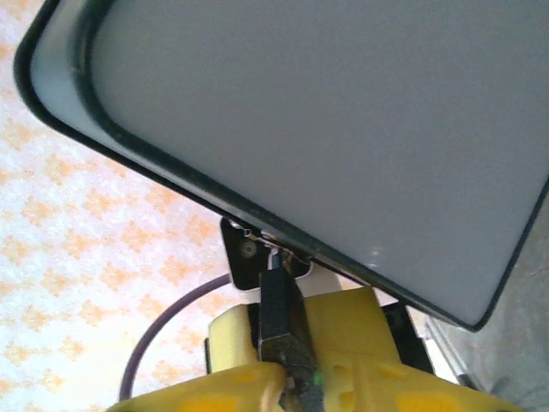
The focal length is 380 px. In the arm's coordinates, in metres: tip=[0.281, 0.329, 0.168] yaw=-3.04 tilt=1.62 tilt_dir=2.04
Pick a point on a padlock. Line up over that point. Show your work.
Padlock: at (282, 324)
Where the gripper would land: (314, 371)
Offset right in the picture ≈ -0.013 m
Offset up in the picture ≈ -0.007 m (as if seen from straight overhead; perspective puts the point's pixel above the landing spot)
Picture right, in the arm's axes = (cos(yaw), sin(yaw)) = (cos(-3.04), sin(-3.04)) = (-0.995, -0.101)
Picture up, in the arm's axes = (-sin(yaw), cos(yaw)) = (0.101, -0.995)
Move = offset right × picture right + offset up × picture up = -0.013 × (-0.995, -0.101) + (-0.007) × (0.101, -0.995) = (0.012, 0.008) m
Target = tip + move = (0.281, 0.329) + (0.012, 0.008) = (0.293, 0.337) m
Distance to move = √(0.012² + 0.008²) = 0.014 m
Lined up before the move (within 0.02 m)? 0.014 < 0.02, so yes
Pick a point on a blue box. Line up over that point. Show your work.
Blue box: at (337, 126)
Where the gripper would land: (314, 371)
Offset right in the picture ≈ -0.049 m (as if seen from straight overhead; perspective puts the point's pixel right of the landing spot)
Offset up in the picture ≈ -0.032 m (as if seen from straight overhead; perspective puts the point's pixel above the landing spot)
Picture right, in the arm's axes = (cos(yaw), sin(yaw)) = (cos(-3.04), sin(-3.04)) = (-0.995, -0.101)
Picture up, in the arm's axes = (-sin(yaw), cos(yaw)) = (0.101, -0.995)
Move = offset right × picture right + offset up × picture up = -0.049 × (-0.995, -0.101) + (-0.032) × (0.101, -0.995) = (0.046, 0.037) m
Target = tip + move = (0.281, 0.329) + (0.046, 0.037) = (0.327, 0.366) m
Distance to move = √(0.046² + 0.037²) = 0.059 m
Lined up before the move (within 0.02 m)? 0.059 ≥ 0.02, so no
